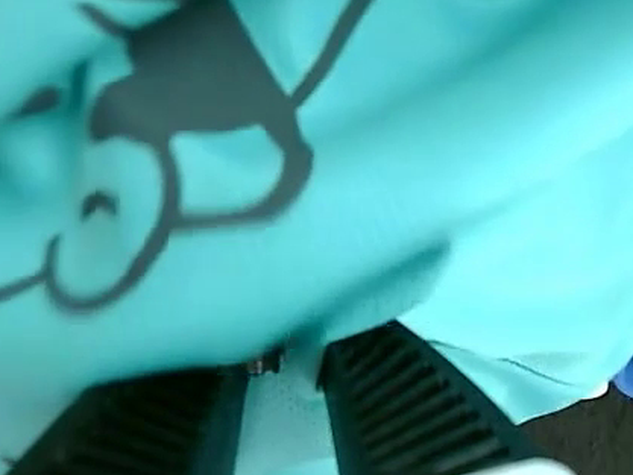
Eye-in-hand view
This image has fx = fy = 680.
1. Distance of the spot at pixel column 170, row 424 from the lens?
94 mm.
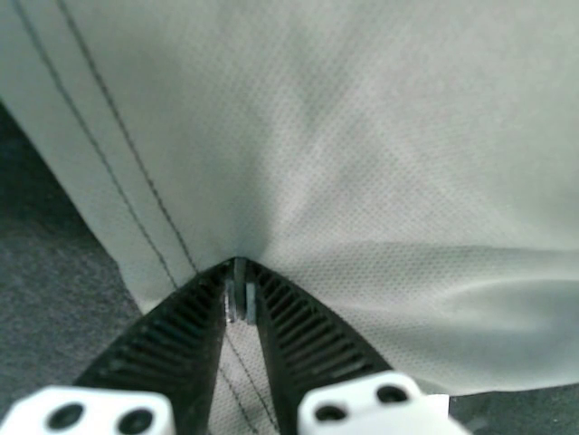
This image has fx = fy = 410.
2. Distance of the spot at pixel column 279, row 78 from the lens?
109 mm.
